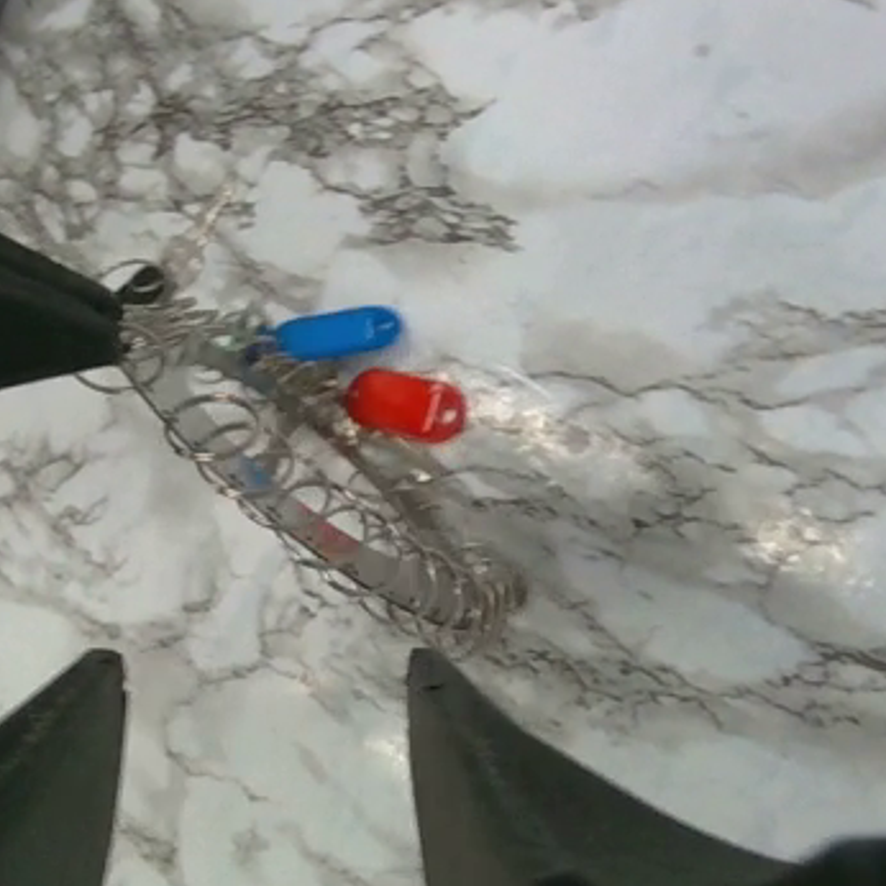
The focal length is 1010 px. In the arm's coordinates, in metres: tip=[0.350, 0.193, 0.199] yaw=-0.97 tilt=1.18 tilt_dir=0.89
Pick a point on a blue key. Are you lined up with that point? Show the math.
Blue key: at (352, 331)
Where the gripper would land if lowered vertically: (643, 708)
Offset right in the image ≈ -0.084 m
Offset up in the image ≈ 0.135 m
Image right, in the arm's axes = (cos(yaw), sin(yaw)) = (cos(-0.97), sin(-0.97)) = (0.565, -0.825)
Image up, in the arm's axes = (-sin(yaw), cos(yaw)) = (0.825, 0.565)
Move = offset right × image right + offset up × image up = -0.084 × (0.565, -0.825) + 0.135 × (0.825, 0.565) = (0.064, 0.146) m
Target = tip + move = (0.350, 0.193) + (0.064, 0.146) = (0.414, 0.339) m
Length of the move = √(0.064² + 0.146²) = 0.159 m
Lined up (within 0.02 m)? 0.159 ≥ 0.02, so no
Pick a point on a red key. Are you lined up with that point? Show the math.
Red key: at (395, 403)
Where the gripper would land if lowered vertically: (643, 708)
Offset right in the image ≈ -0.072 m
Offset up in the image ≈ 0.107 m
Image right, in the arm's axes = (cos(yaw), sin(yaw)) = (cos(-0.97), sin(-0.97)) = (0.565, -0.825)
Image up, in the arm's axes = (-sin(yaw), cos(yaw)) = (0.825, 0.565)
Move = offset right × image right + offset up × image up = -0.072 × (0.565, -0.825) + 0.107 × (0.825, 0.565) = (0.048, 0.120) m
Target = tip + move = (0.350, 0.193) + (0.048, 0.120) = (0.398, 0.313) m
Length of the move = √(0.048² + 0.120²) = 0.129 m
Lined up (within 0.02 m)? 0.129 ≥ 0.02, so no
